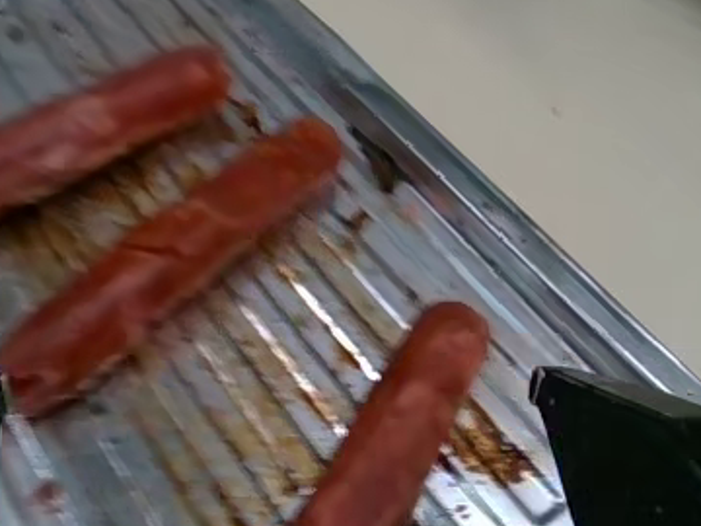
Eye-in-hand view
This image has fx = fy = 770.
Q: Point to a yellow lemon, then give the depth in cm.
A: can't see any yellow lemon
